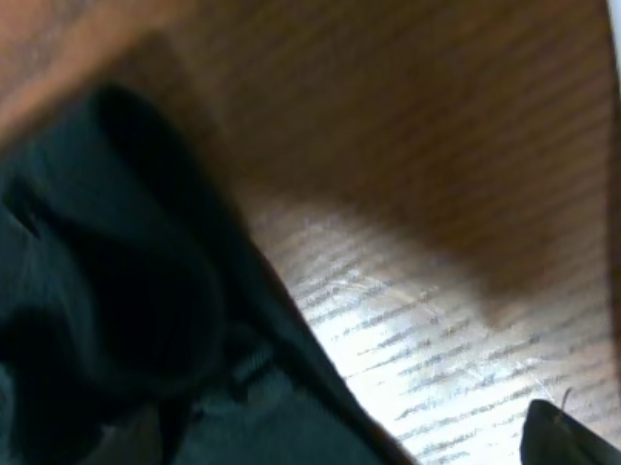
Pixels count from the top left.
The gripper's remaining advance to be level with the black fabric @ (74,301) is 33 millimetres.
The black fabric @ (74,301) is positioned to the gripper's left.
